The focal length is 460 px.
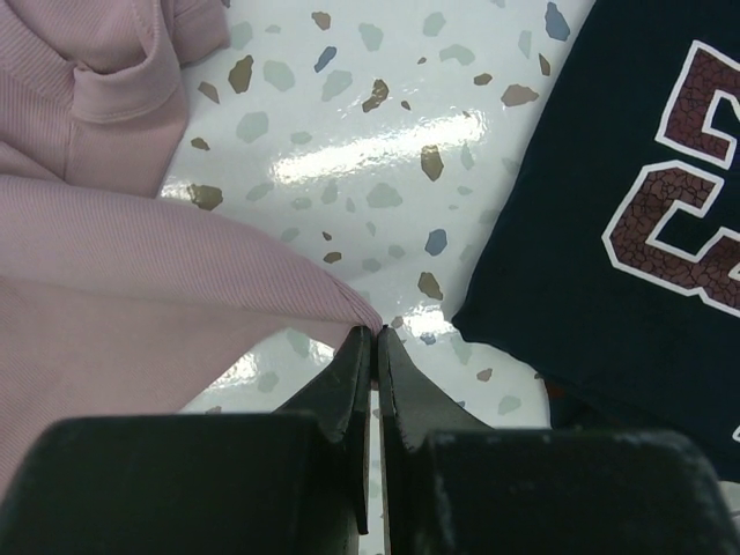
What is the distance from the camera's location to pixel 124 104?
0.224m

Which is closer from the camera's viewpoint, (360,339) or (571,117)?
(360,339)

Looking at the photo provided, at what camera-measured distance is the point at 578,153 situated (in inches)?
9.18

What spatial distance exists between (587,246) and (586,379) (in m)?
0.073

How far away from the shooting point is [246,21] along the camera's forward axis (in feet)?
0.789

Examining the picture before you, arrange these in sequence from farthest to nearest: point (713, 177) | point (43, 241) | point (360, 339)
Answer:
1. point (713, 177)
2. point (43, 241)
3. point (360, 339)

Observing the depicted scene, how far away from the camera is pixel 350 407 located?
0.272ft

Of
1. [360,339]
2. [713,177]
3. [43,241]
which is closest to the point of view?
[360,339]

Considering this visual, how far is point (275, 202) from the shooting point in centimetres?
25.5

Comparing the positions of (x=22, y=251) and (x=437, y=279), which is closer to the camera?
(x=22, y=251)

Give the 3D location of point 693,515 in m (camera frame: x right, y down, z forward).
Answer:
(0.021, 0.015, 0.030)

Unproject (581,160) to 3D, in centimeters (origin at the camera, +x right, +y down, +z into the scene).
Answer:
(10.4, -6.4, 23.2)

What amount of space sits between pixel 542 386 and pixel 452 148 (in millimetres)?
154

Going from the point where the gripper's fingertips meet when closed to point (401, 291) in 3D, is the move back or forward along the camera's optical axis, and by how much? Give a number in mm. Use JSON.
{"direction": "forward", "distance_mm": 117}

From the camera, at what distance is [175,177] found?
24.9 centimetres

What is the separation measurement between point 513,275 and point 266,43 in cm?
18.2

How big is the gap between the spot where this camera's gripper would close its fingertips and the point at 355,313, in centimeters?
2.0

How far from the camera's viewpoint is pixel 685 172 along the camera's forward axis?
222 mm

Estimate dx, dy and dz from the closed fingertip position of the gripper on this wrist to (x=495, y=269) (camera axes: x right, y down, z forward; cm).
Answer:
(6.4, -2.6, 9.6)

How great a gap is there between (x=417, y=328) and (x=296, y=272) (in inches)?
4.16

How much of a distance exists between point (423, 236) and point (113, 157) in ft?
0.572

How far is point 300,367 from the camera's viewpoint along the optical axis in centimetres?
26.9

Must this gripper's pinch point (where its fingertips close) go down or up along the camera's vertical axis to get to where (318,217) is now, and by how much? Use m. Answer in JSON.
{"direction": "up", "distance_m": 0.056}

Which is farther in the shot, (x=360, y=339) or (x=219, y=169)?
(x=219, y=169)

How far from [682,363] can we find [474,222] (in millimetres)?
135

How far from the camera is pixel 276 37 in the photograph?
243 mm

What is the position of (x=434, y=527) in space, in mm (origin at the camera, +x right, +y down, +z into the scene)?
(4, 19, 35)
